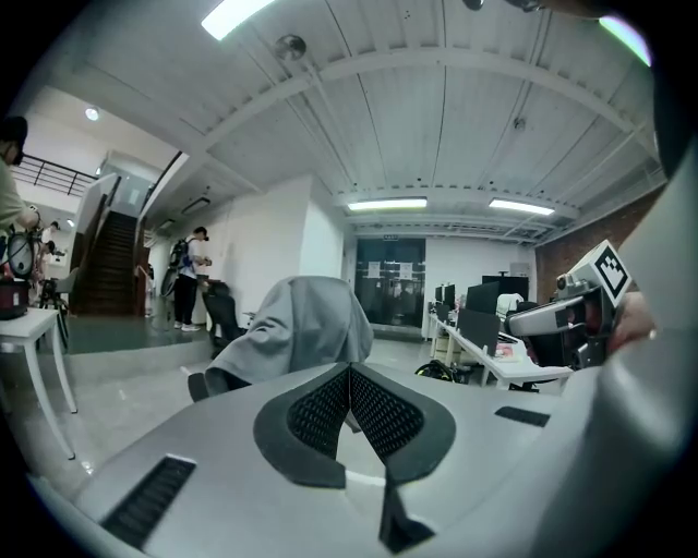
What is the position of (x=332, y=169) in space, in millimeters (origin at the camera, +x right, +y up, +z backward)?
(-238, 1702, -2205)

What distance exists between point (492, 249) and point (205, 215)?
746.5cm

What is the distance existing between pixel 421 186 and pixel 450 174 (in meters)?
0.531

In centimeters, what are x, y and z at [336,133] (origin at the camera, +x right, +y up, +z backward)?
(-13.3, 174.4, -154.8)

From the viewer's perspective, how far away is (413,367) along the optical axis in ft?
7.742

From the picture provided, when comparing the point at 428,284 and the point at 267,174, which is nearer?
the point at 267,174

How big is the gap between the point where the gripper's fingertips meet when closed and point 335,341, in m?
0.309

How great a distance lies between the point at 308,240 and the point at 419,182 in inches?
78.43

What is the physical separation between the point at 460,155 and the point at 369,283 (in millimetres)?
3539

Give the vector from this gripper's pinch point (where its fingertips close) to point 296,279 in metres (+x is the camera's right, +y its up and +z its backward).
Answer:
(-0.135, 0.059, -0.287)

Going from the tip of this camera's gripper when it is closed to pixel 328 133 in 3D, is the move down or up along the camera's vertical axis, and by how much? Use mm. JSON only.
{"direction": "up", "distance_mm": 1802}

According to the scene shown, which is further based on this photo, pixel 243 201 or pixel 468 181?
pixel 243 201

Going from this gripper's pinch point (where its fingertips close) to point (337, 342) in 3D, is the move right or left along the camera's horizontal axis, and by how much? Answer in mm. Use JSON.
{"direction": "left", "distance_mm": 34}

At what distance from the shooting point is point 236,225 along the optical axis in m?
2.703

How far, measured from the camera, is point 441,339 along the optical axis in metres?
2.618

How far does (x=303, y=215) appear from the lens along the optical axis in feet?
7.226

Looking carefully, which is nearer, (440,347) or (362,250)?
(440,347)

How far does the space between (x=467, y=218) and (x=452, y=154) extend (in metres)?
1.689

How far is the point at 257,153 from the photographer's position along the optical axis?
5.859ft

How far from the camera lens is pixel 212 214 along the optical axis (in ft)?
10.205

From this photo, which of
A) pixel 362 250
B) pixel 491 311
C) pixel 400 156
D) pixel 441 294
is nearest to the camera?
pixel 491 311

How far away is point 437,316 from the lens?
2.503m

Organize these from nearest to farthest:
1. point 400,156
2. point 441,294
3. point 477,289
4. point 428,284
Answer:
point 477,289, point 400,156, point 441,294, point 428,284

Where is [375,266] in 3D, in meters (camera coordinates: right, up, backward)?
(0.773, 0.432, -4.534)

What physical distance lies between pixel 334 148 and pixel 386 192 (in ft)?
3.935

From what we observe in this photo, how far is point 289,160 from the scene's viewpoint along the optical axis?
1998 mm

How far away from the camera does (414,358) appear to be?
9.060 feet
